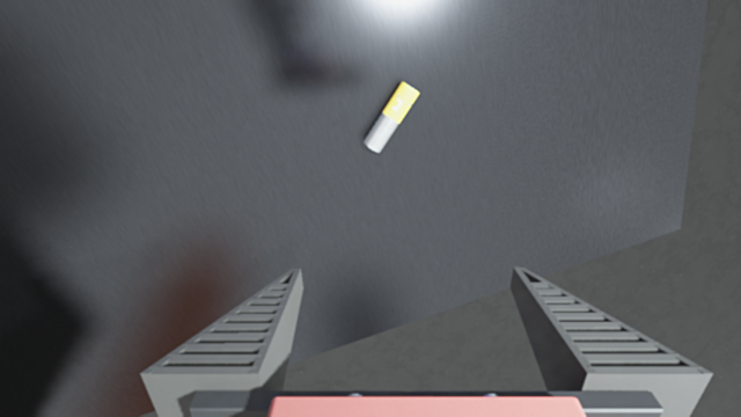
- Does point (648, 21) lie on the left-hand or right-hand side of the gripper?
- Right
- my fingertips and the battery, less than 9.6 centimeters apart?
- No
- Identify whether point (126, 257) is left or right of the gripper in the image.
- Left
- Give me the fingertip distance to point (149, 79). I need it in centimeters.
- Around 29.0 centimeters
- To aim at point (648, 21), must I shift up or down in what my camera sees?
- Up
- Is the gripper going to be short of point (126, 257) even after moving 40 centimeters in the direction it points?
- No
